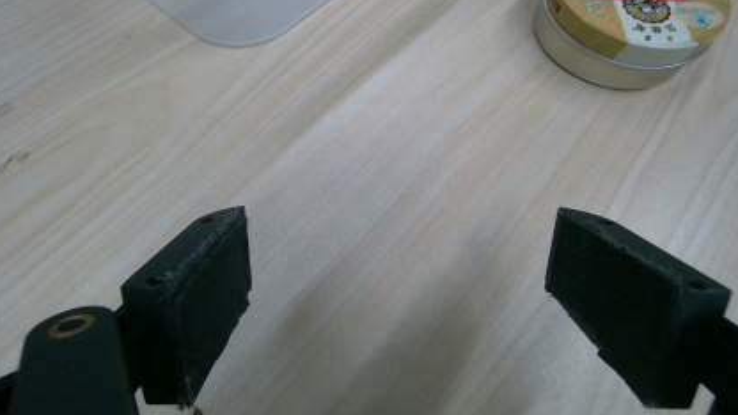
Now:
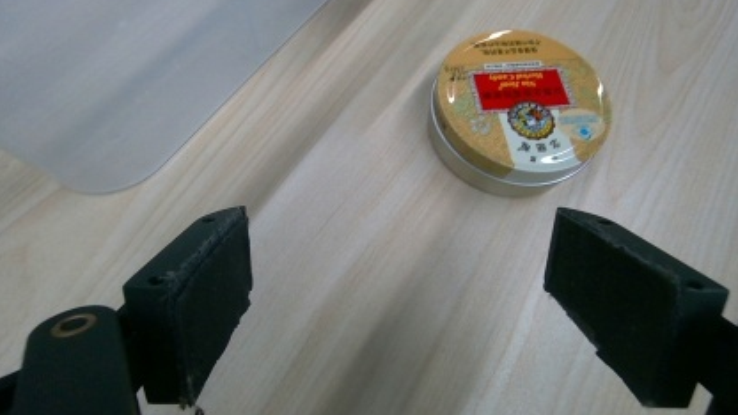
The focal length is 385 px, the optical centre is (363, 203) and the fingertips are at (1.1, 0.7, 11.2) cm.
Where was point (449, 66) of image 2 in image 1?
out of view
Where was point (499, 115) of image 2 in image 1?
[614, 1]
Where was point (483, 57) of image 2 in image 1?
out of view
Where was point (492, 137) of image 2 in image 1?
[607, 17]
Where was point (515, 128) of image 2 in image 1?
[630, 12]
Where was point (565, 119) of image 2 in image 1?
[681, 10]
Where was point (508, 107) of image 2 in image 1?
out of view
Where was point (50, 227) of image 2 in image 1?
[188, 68]
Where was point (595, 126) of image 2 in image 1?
[713, 17]
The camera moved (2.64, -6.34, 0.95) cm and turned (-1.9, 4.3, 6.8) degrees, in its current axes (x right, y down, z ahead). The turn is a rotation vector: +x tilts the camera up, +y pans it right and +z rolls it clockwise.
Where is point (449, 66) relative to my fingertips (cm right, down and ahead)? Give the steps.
Match in image 1: out of view, so can't triangulate
Estimated depth ~ 15.6 cm
Right of the camera = (x - centre x) * depth / focal length = (449 - 363) * 15.6 / 385 = 3.5 cm
Down from the camera = (y - centre y) * depth / focal length = (66 - 203) * 15.6 / 385 = -5.6 cm
Offset = (right, down, depth) - fingertips = (3.5, -5.6, 15.6) - (1.1, 0.7, 11.2) = (2.4, -6.3, 4.4) cm
Between the fingers? no
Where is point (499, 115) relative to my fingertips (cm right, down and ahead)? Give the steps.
Match in image 1: (614, 1)
Lens distortion: small
Without the rotation = (614, 1) rotated by (1.9, -4.3, -6.8) degrees = (554, -33)
Disparity in y = -33 - 115 = -148 px
Pixels from centre = -33 - 203 = -236 px
Depth = (focal length * move down - pixels from centre * move ahead) / disparity = (385 * (-6.34) - (-236) * 0.95) / (-148) = (-2440.9 - (-224.2)) / (-148) = -2216.7 / (-148) = 15.0 cm
Right of the camera = (x - centre x) * depth / focal length = (499 - 363) * 15.0 / 385 = 5.3 cm
Down from the camera = (y - centre y) * depth / focal length = (115 - 203) * 15.0 / 385 = -3.4 cm
Offset = (right, down, depth) - fingertips = (5.3, -3.4, 15.0) - (1.1, 0.7, 11.2) = (4.2, -4.1, 3.8) cm
Between the fingers? no
